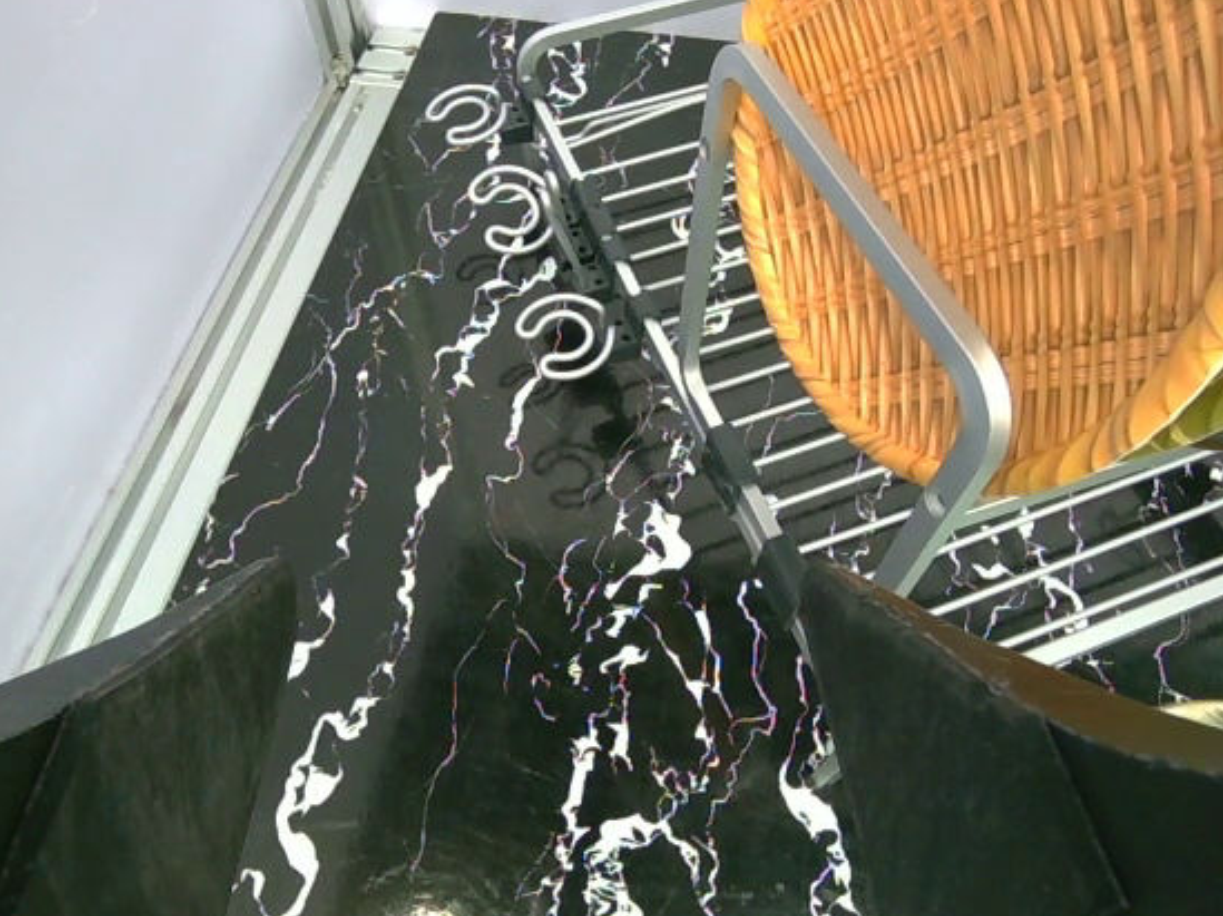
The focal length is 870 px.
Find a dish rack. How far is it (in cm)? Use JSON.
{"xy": [644, 223], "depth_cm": 54.1}
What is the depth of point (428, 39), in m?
0.65
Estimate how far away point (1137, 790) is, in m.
0.07
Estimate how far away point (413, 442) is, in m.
0.47
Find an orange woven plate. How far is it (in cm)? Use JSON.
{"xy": [1050, 99], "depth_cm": 17.8}
